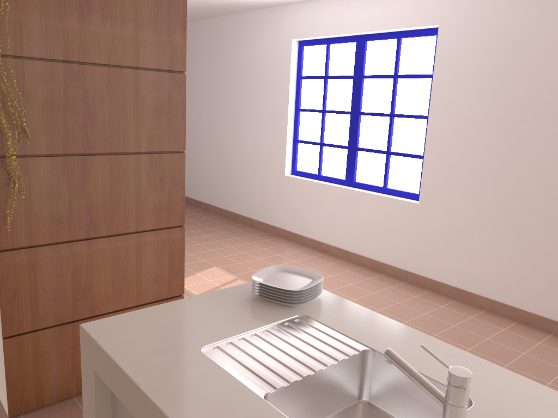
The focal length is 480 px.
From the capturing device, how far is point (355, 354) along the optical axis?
136 cm

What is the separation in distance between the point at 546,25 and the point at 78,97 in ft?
9.71

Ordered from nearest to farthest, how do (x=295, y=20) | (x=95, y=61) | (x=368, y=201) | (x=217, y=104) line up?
(x=95, y=61) < (x=368, y=201) < (x=295, y=20) < (x=217, y=104)

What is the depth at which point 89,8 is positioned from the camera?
209 cm

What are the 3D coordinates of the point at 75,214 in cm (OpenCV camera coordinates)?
(-94, 2, 222)

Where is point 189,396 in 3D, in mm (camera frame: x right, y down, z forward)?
(-205, 431, 1110)

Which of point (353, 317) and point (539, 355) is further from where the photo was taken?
point (539, 355)

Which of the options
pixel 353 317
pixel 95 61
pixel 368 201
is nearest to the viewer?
pixel 353 317

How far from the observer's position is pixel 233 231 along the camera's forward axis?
5.65 meters

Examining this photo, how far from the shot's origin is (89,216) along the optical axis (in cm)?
227

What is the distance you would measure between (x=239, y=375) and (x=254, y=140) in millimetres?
4651

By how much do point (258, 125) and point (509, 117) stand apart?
2.89 m

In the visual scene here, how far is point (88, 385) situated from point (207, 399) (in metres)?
0.53

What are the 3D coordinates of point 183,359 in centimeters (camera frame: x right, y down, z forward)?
(-25, 40, 127)

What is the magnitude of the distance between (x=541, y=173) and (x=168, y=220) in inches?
99.6

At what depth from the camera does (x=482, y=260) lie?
3.71 metres

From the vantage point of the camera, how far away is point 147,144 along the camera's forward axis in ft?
7.83

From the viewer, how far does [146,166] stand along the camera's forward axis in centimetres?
241

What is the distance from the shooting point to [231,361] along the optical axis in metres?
1.29

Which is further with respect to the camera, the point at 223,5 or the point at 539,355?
the point at 223,5

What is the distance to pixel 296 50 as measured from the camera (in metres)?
5.11

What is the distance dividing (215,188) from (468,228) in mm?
3564

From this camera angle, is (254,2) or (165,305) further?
(254,2)
